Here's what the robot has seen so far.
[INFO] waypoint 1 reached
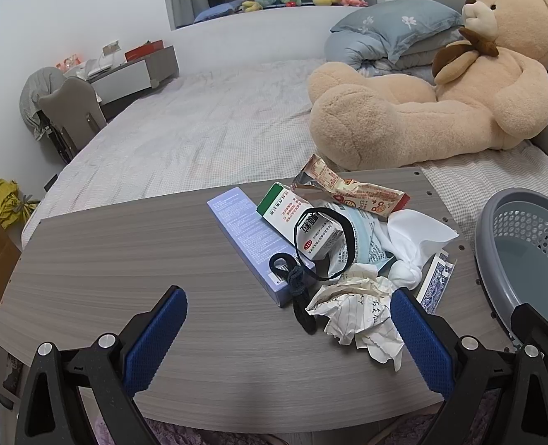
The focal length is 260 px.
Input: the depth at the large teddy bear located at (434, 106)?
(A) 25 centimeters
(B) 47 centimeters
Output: B
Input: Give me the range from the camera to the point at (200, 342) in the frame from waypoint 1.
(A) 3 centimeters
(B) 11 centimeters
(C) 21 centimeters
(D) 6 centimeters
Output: C
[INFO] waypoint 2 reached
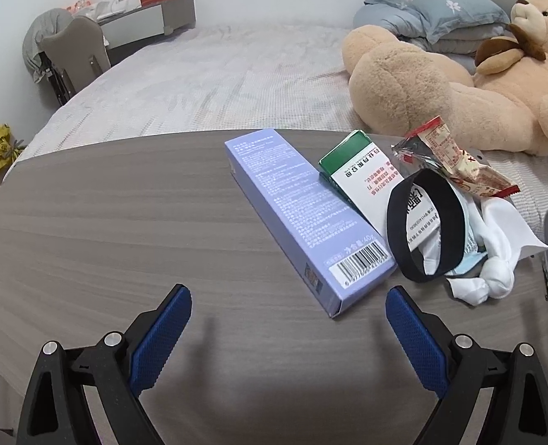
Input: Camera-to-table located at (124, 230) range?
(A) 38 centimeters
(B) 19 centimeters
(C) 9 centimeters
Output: B
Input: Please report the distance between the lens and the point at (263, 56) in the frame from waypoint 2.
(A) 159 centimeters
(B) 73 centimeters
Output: B
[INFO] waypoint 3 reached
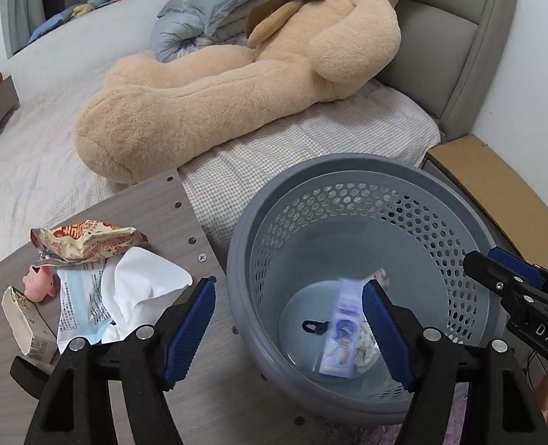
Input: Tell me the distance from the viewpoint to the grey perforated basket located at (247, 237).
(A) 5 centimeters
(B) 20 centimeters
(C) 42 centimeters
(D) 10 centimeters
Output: B
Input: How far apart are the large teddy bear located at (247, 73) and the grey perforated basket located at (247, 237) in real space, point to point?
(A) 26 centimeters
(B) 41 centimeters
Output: B
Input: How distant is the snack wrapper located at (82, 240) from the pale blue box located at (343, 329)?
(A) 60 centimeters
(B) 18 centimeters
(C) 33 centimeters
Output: C
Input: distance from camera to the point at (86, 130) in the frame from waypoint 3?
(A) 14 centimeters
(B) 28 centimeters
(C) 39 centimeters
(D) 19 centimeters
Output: B
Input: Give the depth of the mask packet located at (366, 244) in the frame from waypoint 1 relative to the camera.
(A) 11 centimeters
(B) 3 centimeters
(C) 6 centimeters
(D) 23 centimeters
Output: D
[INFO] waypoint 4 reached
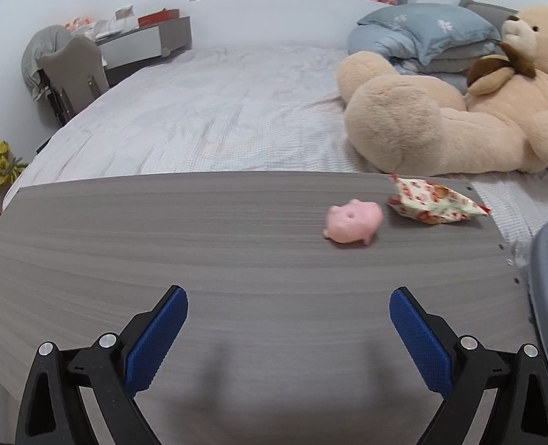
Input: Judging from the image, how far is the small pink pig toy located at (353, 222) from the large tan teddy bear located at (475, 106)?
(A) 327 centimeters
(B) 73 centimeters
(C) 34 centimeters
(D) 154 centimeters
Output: B
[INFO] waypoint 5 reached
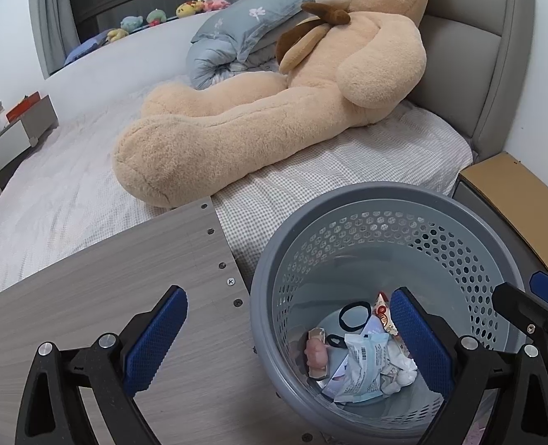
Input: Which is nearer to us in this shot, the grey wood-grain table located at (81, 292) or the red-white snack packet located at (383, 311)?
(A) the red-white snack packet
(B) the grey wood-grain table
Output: B
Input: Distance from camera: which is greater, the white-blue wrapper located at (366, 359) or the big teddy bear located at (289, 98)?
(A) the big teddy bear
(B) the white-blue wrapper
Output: A
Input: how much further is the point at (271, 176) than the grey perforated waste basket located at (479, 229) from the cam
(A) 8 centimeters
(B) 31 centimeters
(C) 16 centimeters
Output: B
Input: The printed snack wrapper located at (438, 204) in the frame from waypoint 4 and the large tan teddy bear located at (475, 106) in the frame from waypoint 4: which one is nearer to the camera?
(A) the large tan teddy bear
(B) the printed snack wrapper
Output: B
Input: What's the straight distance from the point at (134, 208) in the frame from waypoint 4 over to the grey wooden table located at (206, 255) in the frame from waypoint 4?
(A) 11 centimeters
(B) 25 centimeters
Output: A
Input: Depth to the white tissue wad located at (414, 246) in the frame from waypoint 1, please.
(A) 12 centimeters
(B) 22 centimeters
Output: B
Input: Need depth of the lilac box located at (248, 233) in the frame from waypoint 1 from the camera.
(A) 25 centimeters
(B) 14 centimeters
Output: A
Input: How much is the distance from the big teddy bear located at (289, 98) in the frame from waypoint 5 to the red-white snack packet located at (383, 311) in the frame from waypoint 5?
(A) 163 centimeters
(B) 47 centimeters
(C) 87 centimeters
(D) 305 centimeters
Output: B
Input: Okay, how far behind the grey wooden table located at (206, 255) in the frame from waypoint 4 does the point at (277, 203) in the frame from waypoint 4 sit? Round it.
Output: 4 centimeters
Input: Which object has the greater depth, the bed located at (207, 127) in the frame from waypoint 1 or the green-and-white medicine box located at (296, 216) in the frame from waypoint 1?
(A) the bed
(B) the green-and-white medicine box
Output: A
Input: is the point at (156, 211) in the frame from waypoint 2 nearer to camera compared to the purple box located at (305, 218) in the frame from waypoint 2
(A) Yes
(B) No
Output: B
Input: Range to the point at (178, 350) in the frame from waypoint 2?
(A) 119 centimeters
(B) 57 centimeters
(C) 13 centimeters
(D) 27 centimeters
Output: C
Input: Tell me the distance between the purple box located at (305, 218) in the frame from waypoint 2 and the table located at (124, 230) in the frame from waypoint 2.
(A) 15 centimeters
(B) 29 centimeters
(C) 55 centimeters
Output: A
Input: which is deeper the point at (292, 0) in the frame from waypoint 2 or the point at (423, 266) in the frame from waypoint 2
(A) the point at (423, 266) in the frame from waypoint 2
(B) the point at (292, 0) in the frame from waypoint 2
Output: B
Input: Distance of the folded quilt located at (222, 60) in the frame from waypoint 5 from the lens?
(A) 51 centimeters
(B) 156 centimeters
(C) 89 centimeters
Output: C
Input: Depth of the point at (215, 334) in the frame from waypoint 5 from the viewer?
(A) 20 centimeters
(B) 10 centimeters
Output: A
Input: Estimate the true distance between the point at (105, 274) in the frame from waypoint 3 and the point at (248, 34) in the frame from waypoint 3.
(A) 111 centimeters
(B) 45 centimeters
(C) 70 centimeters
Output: C
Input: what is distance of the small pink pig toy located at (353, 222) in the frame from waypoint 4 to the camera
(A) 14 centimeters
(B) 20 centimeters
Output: B
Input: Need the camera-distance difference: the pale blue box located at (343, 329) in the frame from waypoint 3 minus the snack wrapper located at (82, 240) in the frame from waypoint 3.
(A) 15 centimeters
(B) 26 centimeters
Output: A
